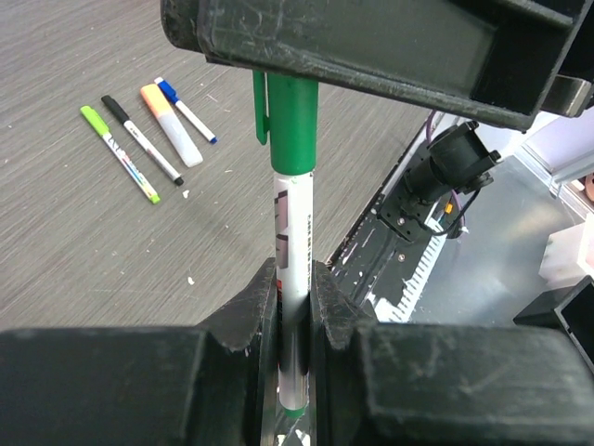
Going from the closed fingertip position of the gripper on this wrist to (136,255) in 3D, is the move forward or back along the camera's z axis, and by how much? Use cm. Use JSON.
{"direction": "forward", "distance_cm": 24.4}

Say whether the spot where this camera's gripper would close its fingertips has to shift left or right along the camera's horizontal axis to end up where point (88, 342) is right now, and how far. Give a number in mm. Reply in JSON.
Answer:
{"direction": "left", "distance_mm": 17}

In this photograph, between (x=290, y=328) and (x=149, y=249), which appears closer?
(x=290, y=328)

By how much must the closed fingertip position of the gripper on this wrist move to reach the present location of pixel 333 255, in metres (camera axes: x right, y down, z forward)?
(0.051, 0.024, 0.340)

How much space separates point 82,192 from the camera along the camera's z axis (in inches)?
15.50

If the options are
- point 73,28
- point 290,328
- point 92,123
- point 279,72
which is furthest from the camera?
point 73,28

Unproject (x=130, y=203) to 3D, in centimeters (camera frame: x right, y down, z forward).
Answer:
(-18.9, -2.5, 41.0)

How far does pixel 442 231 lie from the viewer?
524 mm

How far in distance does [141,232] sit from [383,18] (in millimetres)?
388

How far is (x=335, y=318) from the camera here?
3.38 inches

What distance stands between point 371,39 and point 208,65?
1.673 ft

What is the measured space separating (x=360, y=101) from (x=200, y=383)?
63.0 centimetres

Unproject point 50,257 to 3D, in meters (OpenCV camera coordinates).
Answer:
(-0.247, 0.033, 0.361)

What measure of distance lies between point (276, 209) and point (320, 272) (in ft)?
0.121

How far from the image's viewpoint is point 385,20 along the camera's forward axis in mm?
68

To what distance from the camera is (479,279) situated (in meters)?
0.572

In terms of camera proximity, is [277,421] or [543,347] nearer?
[543,347]

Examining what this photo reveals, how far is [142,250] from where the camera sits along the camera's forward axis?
0.398m

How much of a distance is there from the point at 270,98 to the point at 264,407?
67 mm

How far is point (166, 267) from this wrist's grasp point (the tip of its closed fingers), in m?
0.291

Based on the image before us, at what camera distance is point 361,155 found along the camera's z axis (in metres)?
0.571

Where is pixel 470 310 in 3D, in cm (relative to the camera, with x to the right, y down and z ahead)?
(26.0, 12.9, 54.3)

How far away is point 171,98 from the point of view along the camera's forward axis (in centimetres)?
46.8

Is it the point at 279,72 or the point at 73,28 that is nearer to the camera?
the point at 279,72

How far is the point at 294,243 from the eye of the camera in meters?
0.097

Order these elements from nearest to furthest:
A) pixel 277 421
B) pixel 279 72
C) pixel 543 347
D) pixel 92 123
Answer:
pixel 543 347 → pixel 279 72 → pixel 277 421 → pixel 92 123

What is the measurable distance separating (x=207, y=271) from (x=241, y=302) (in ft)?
1.097
